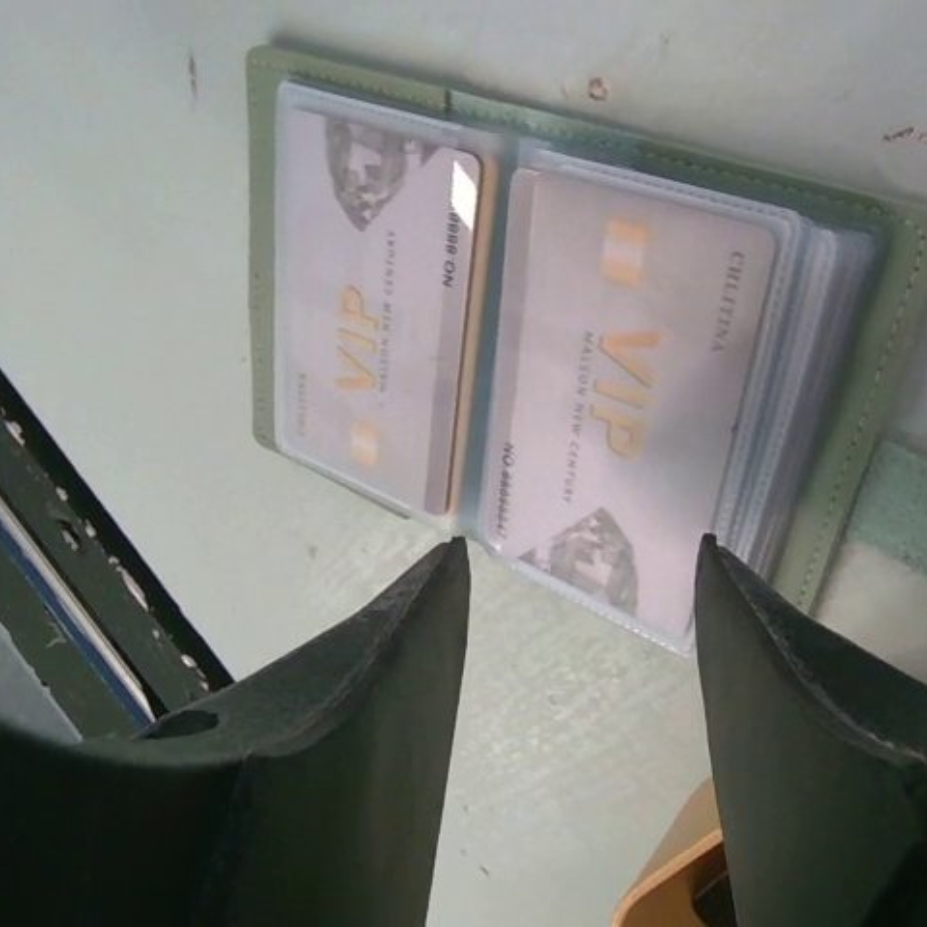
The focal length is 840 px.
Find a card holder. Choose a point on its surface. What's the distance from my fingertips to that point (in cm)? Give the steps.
Where the fingertips would meet: at (579, 558), depth ≈ 14.9 cm
Card holder: at (640, 404), depth ≈ 16.0 cm
Forward = object depth - fingertip depth = 16.0 - 14.9 = 1.1 cm
Right of the fingertips ≈ 1.2 cm
Down from the fingertips ≈ -2.8 cm
Total distance = √(forward² + right² + down²) = √(1.1² + 1.2² + (-2.8)²) = 3.2 cm
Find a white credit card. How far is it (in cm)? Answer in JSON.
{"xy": [634, 271], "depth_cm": 15.1}
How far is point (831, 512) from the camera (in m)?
0.165
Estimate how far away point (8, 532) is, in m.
0.352
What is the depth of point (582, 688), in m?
0.218
